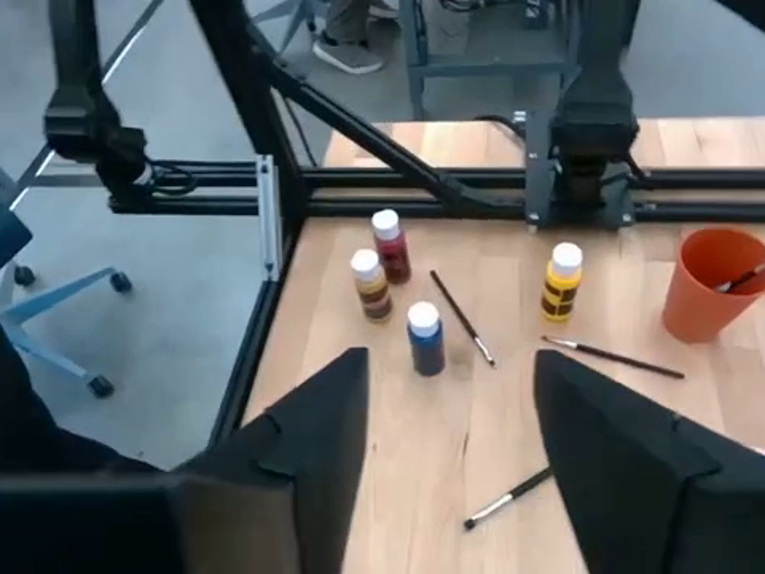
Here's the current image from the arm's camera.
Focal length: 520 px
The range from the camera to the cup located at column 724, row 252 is 19.2 inches.
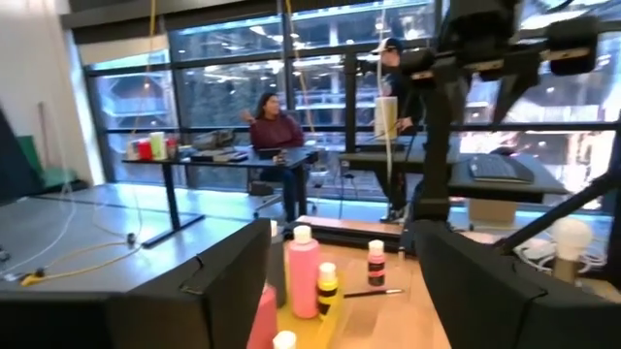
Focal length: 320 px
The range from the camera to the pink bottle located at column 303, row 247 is 20.8 inches.
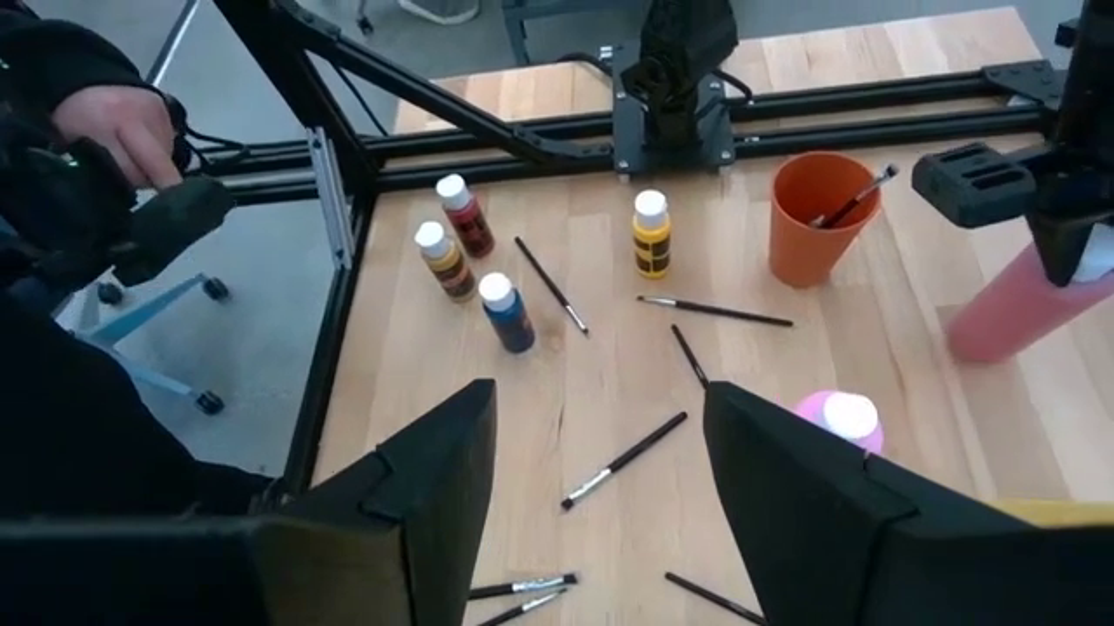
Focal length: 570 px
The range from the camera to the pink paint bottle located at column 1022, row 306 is 14.5 inches.
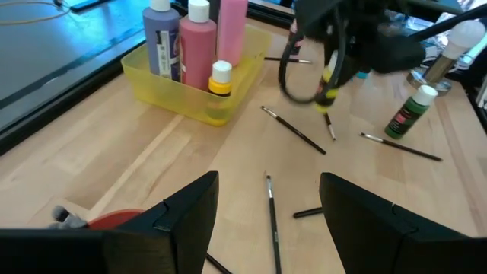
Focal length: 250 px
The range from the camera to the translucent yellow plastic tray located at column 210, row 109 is 14.6 inches.
